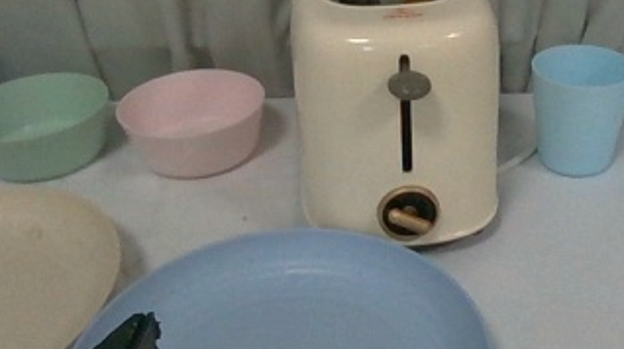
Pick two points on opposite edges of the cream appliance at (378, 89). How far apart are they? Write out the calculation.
True size ≈ 12.3 cm
Opposite edges: (295, 89), (497, 89)
Size in the image = 497 − 295 = 202 px
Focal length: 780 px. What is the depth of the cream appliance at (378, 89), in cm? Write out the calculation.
Depth = focal length × true size ÷ size in the image = 780 × 12.3 ÷ 202 = 47.5 cm
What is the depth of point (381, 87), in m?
0.454
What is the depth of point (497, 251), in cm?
52.3
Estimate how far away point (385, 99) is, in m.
0.457
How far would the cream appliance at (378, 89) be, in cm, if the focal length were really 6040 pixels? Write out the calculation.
Depth = focal length × true size ÷ size in the image = 6040 × 12.3 ÷ 202 = 367.8 cm
